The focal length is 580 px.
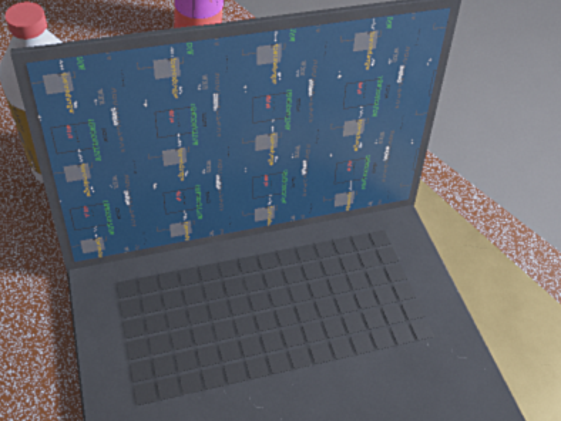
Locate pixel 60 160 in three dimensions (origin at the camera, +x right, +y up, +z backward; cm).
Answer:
(-17.5, 4.0, -44.5)

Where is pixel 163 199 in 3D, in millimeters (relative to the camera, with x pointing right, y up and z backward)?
(-103, 10, -503)

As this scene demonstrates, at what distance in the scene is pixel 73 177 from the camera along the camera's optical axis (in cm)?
45.8

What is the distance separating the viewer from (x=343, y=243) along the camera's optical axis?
1.885ft

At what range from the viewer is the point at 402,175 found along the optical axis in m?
0.581

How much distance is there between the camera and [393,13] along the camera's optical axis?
18.34 inches

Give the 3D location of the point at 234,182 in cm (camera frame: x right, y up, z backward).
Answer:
(-4.2, 2.5, -51.8)

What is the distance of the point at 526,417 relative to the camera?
52.3 centimetres

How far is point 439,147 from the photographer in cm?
196.3

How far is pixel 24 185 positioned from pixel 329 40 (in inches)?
13.35

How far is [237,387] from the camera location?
19.10 inches

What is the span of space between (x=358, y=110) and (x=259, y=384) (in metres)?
0.247

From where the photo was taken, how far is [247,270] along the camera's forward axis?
543mm

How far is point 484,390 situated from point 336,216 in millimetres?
196

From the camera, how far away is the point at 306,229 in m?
0.578
